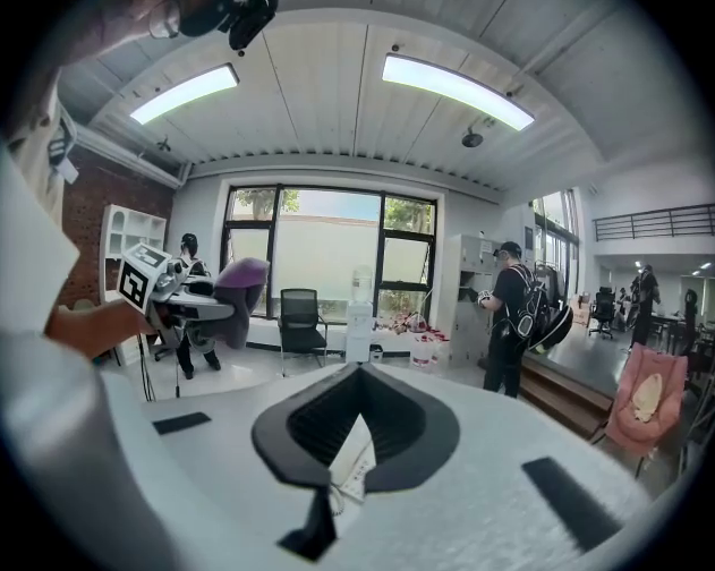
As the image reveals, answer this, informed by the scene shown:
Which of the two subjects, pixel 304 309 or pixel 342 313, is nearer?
pixel 304 309

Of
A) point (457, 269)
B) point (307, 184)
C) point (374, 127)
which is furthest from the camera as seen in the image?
point (307, 184)

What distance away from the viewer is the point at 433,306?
2.675 meters

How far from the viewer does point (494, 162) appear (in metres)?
1.637

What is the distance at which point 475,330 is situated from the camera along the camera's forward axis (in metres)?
2.128

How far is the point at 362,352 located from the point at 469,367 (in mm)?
1630

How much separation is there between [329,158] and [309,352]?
2920mm

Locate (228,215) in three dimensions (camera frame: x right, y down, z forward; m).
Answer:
(-2.292, -1.215, 2.452)

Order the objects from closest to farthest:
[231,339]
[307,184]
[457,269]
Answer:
[231,339]
[457,269]
[307,184]

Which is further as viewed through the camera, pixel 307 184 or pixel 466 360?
pixel 307 184

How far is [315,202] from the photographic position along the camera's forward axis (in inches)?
102.43

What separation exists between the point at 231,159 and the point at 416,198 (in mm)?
3187

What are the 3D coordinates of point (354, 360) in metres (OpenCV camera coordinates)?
(-0.047, 1.019, 2.191)

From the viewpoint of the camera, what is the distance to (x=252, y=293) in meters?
0.240

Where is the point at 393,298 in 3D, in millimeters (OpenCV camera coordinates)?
(612, 222, 2821)

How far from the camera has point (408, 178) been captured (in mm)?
2261

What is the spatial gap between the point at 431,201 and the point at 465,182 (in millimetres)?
668

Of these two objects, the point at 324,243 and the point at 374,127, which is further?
the point at 324,243

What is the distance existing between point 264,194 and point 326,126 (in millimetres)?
1629

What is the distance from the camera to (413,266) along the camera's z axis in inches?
111.41

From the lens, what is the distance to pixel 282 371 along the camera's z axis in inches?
75.03

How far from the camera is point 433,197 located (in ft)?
8.494

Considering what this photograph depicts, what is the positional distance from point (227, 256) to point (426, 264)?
3538 mm
